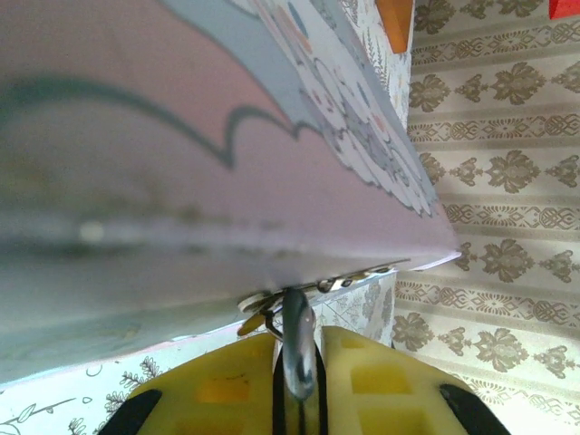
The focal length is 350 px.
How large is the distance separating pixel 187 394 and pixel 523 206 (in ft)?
2.012

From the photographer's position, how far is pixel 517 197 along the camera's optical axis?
21.63 inches

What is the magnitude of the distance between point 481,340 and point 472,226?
0.184 metres

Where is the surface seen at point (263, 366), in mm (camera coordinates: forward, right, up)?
(72, -6, -30)

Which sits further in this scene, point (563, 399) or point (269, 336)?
point (563, 399)

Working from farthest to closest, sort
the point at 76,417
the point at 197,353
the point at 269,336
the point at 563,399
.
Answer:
1. the point at 563,399
2. the point at 197,353
3. the point at 76,417
4. the point at 269,336

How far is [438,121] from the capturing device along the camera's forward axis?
2.010ft

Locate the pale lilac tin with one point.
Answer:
(182, 181)

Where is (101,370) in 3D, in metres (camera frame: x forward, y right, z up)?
(0.144, -0.079, -0.063)

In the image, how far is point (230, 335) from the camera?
0.216 metres

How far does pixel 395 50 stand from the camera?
19.04 inches

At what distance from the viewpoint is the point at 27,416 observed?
0.122 meters

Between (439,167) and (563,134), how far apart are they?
17.9cm

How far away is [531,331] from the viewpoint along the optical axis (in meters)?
0.531

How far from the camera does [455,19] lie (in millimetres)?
606

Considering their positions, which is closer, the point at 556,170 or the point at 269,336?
the point at 269,336

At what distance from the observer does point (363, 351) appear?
7.6cm

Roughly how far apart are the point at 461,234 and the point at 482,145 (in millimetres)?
150
